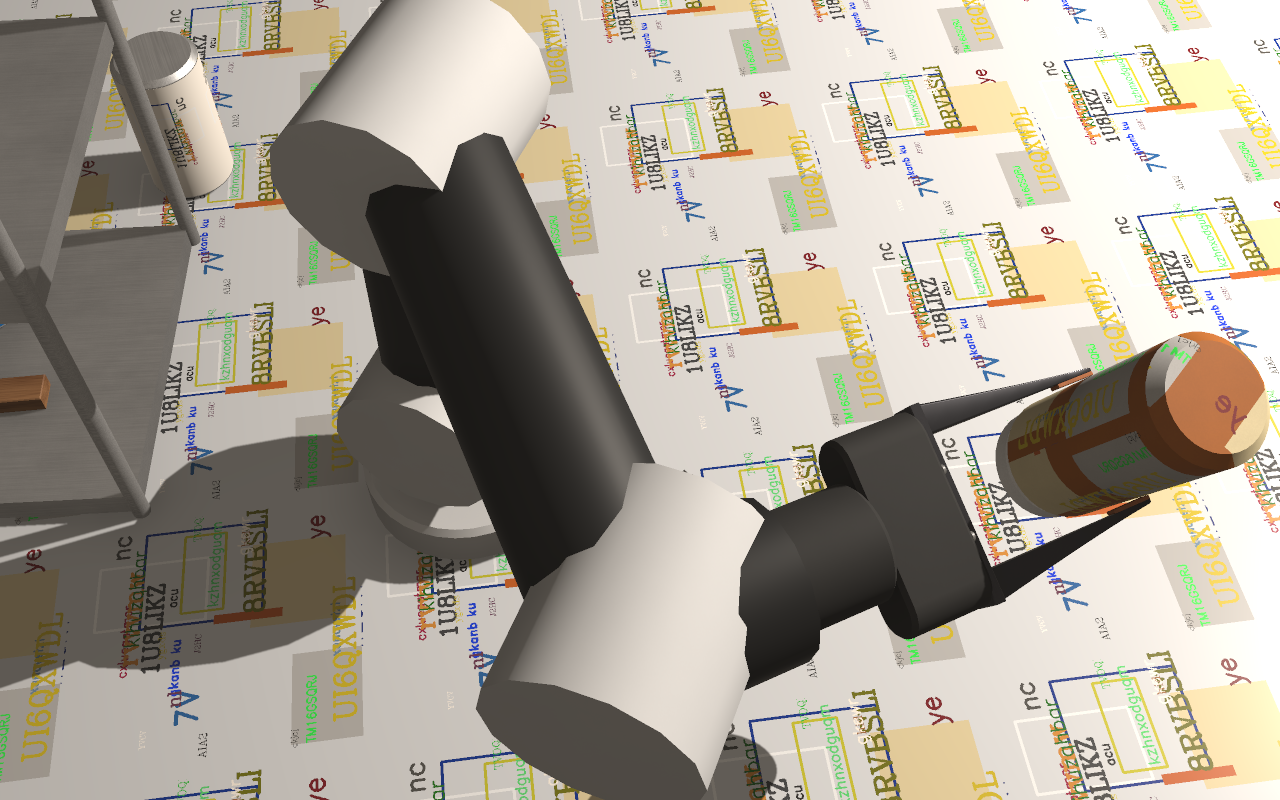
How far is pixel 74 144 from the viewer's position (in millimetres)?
904

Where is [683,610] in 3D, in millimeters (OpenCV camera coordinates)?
(18, 87, 597)

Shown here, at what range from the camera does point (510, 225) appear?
68.8cm

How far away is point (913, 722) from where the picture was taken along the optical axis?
2.931ft

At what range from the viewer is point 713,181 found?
3.876 ft

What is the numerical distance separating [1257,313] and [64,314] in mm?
892

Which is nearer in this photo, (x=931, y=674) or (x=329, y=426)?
(x=931, y=674)

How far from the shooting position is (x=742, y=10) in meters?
1.313

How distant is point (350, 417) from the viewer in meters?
0.888

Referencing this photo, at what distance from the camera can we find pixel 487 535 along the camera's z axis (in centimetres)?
94.6

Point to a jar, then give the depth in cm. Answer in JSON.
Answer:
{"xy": [1136, 428], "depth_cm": 66.8}

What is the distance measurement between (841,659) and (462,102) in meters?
0.432

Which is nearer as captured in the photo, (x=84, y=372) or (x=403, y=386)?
(x=403, y=386)

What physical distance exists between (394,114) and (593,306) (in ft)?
1.410

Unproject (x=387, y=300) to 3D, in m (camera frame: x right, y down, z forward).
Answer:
(-0.141, -0.055, 0.809)

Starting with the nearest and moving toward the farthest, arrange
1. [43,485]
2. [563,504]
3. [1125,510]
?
1. [563,504]
2. [1125,510]
3. [43,485]

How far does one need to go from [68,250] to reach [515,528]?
0.644 meters

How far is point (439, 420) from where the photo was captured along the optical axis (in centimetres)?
85.5
